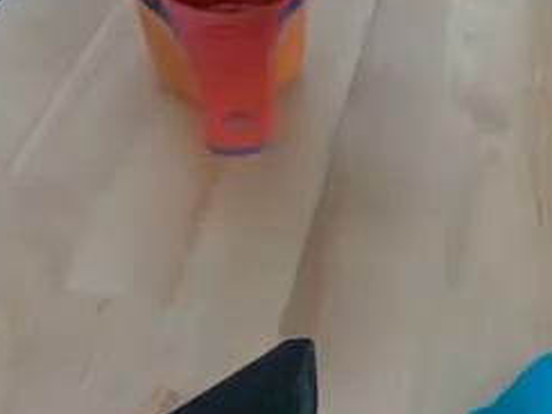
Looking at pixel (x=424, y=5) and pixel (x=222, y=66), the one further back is pixel (x=424, y=5).
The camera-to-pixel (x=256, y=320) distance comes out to 315 millimeters.
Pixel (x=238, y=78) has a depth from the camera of 340 millimeters.
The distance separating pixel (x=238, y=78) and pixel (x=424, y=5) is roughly 168 millimeters.
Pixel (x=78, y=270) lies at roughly 332 millimeters from the camera.
